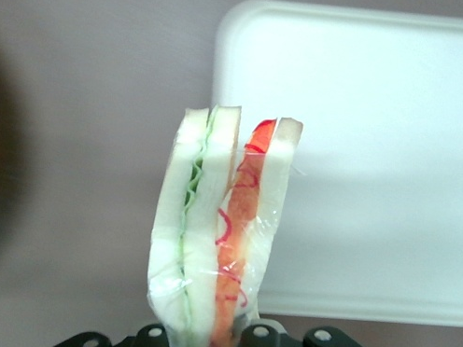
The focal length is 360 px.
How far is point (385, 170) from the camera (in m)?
0.318
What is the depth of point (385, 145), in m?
0.314
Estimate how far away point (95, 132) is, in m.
0.309
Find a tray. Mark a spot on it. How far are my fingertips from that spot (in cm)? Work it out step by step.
Where the fingertips would meet: at (209, 303), depth ≈ 16.3 cm
Tray: at (401, 145), depth ≈ 31.4 cm
Forward = object depth − fingertip depth = 31.4 − 16.3 = 15.1 cm
Right of the fingertips ≈ 15.6 cm
Down from the fingertips ≈ -8.9 cm
Total distance = √(forward² + right² + down²) = √(15.1² + 15.6² + (-8.9)²) = 23.5 cm
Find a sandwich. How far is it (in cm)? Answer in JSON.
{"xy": [219, 240], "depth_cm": 11.9}
